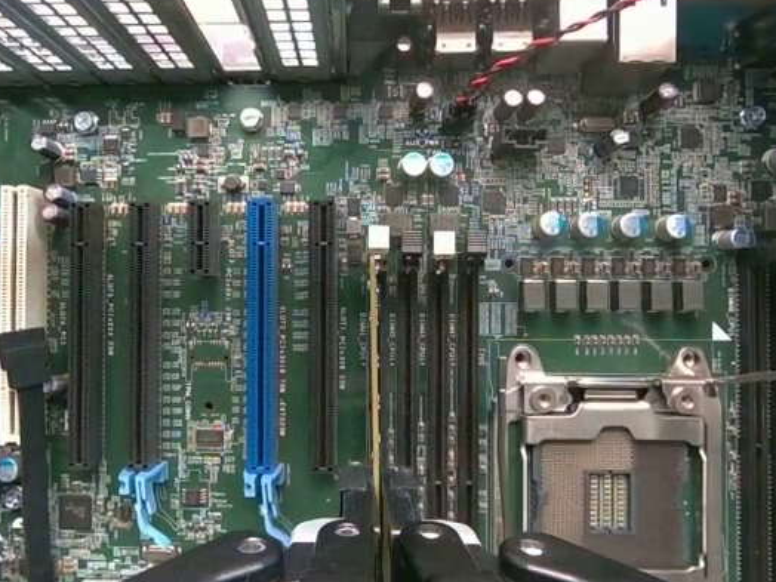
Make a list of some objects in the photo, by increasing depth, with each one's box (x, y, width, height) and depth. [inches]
black expansion slot: [127, 203, 34, 265], 7.5 in
black expansion slot: [308, 200, 31, 271], 7.6 in
blue expansion slot: [244, 197, 34, 301], 7.6 in
black expansion slot: [188, 200, 33, 77], 7.7 in
black expansion slot: [68, 203, 39, 266], 7.7 in
black memory slot: [455, 255, 25, 274], 7.7 in
black memory slot: [425, 268, 25, 250], 7.7 in
black memory slot: [395, 261, 24, 208], 7.7 in

